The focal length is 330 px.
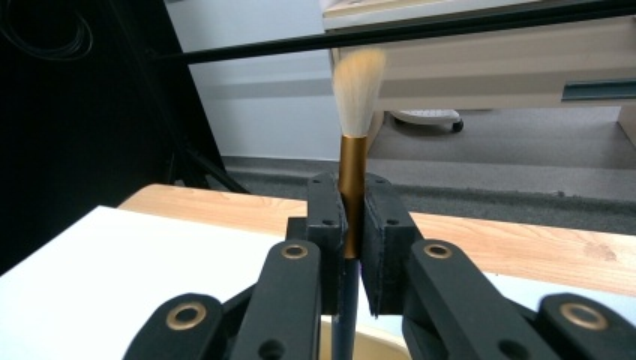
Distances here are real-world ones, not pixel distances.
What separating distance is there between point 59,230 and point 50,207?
9.7cm

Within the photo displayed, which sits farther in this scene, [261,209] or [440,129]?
[440,129]

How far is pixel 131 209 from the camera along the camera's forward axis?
0.56 m

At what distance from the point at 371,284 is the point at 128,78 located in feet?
5.24

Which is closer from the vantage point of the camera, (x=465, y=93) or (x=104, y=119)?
(x=465, y=93)

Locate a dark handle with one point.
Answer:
(344,306)

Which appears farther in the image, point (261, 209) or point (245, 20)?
point (245, 20)

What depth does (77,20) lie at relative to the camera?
47.69 inches

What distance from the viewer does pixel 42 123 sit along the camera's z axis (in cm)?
117.2

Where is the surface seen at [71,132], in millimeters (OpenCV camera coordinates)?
(-948, -181, 1246)

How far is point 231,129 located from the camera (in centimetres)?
168.8

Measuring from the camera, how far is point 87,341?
32.6cm

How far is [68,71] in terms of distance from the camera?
121.3 centimetres

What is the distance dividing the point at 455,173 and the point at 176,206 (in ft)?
4.11

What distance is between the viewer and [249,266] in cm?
37.1

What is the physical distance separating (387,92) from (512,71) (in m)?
0.44

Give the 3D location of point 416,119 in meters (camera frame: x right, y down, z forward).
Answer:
(0.536, -0.328, 1.767)

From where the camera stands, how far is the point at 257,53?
107.2 centimetres
